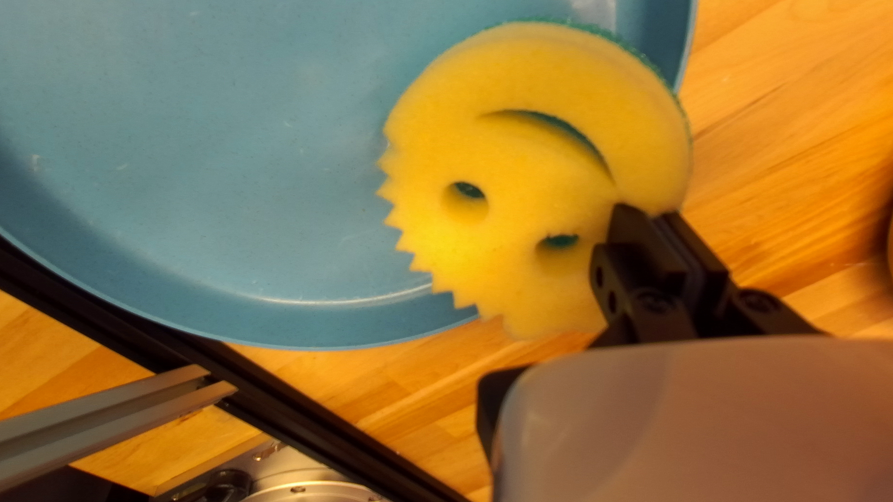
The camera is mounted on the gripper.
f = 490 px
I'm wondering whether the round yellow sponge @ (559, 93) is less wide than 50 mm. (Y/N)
N
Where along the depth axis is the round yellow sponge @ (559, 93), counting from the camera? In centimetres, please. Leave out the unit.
13.1
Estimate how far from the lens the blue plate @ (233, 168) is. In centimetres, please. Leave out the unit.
19.5
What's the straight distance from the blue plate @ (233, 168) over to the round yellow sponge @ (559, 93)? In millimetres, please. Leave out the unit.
131
